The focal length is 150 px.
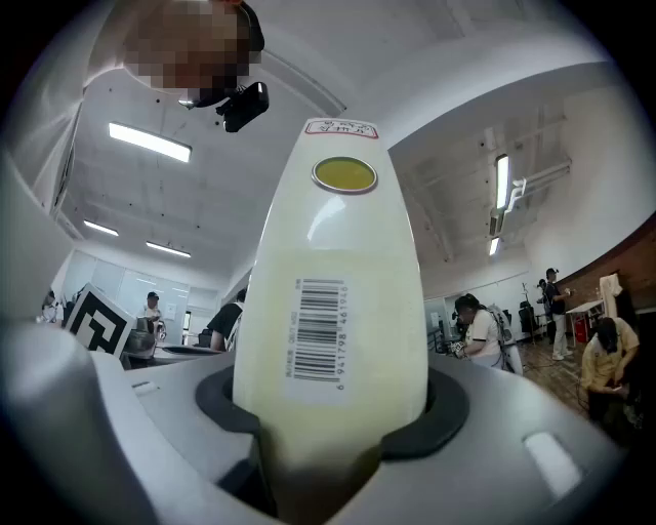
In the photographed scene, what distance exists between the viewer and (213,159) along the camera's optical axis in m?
1.96

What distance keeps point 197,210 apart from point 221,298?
118.27 inches

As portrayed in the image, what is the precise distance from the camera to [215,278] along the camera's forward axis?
4.52 m

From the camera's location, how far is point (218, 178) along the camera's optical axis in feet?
7.70

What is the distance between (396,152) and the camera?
76.4cm

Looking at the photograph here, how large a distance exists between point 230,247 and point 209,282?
1.38 metres

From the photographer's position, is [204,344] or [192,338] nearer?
[204,344]

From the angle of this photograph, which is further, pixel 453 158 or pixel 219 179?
pixel 219 179

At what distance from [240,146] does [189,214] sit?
2.48 meters

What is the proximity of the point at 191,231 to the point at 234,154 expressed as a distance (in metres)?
2.90

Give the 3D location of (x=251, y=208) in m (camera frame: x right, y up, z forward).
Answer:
(-1.731, 1.286, 3.167)

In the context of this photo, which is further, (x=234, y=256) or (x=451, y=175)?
(x=234, y=256)

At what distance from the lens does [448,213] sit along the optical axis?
9.861ft

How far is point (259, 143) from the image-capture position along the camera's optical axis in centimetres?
187.5

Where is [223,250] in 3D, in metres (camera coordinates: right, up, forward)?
(-3.444, 0.497, 4.535)

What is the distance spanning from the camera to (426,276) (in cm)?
577.8

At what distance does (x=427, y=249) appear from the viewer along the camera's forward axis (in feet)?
15.67
